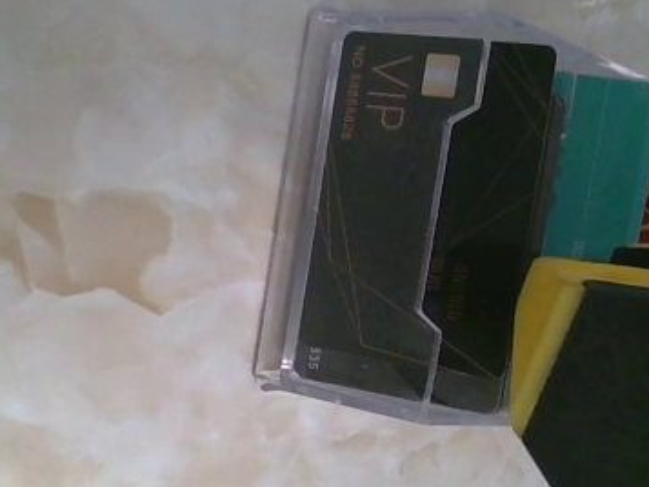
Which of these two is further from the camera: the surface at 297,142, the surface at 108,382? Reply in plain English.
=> I'd go with the surface at 297,142.
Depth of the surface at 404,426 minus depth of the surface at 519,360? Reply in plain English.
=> 9.5 centimeters more distance.
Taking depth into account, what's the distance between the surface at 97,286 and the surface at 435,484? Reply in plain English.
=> Looks like 16.2 centimeters.
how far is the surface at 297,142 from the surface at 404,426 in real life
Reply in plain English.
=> About 10.9 centimeters.
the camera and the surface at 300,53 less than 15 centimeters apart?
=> no
